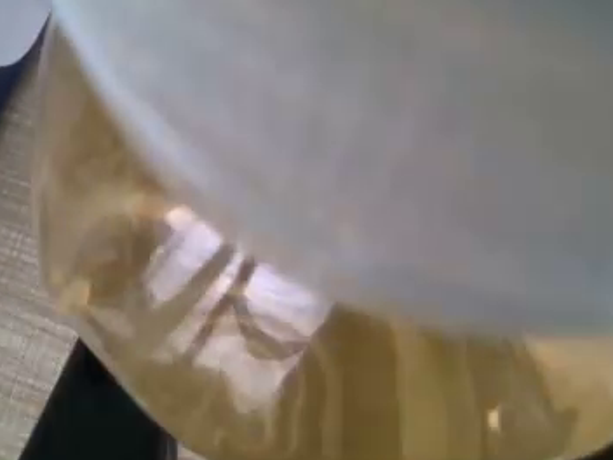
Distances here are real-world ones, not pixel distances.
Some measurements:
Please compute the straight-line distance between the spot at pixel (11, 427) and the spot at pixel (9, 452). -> 0.3 inches
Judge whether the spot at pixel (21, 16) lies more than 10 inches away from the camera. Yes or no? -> no
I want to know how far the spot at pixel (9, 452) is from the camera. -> 6.5 inches
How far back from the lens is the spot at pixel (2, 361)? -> 6.7 inches
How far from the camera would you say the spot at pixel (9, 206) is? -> 7.0 inches
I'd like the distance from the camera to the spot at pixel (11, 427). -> 6.5 inches
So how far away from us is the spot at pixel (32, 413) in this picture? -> 6.6 inches
